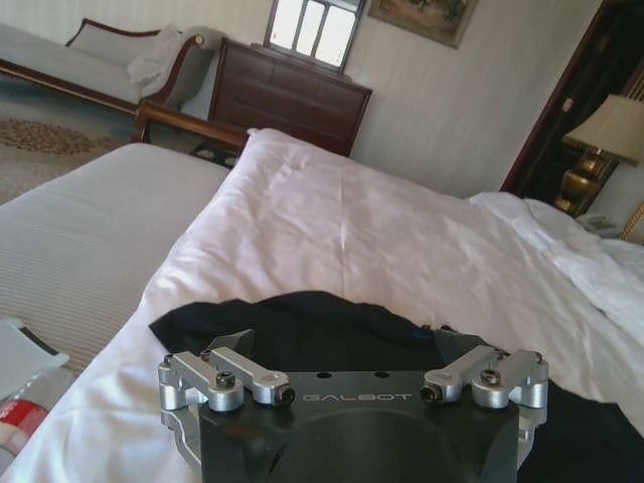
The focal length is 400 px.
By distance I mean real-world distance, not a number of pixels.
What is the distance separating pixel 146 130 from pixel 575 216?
247.4 cm

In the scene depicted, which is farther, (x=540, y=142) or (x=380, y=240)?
(x=540, y=142)

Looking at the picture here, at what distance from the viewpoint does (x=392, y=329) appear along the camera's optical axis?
2.030 ft

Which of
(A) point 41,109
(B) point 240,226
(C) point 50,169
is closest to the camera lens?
(B) point 240,226

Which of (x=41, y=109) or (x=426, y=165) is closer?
(x=41, y=109)

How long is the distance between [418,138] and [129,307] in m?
3.34

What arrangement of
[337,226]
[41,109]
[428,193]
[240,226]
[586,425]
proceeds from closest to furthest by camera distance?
1. [586,425]
2. [240,226]
3. [337,226]
4. [428,193]
5. [41,109]

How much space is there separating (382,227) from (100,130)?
2641 mm

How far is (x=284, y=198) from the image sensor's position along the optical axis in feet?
3.48

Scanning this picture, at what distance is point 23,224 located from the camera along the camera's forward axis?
875 millimetres

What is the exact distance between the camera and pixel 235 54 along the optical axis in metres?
2.89

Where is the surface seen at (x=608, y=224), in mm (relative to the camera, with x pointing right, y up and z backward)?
(1602, 126, -2223)

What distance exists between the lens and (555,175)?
3547 millimetres

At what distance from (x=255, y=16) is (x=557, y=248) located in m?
2.96

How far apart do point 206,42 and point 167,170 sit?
1662 millimetres

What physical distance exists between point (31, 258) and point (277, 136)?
106.5cm

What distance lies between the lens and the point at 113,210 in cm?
105.2

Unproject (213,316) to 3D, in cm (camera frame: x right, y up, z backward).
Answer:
(-14.1, -8.8, -50.4)

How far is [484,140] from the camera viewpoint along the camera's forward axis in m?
3.66

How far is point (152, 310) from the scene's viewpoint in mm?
532

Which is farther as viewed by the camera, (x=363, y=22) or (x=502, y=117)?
(x=502, y=117)

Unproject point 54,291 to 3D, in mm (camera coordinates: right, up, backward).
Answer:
(-498, -81, -727)

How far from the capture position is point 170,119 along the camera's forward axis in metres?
1.66
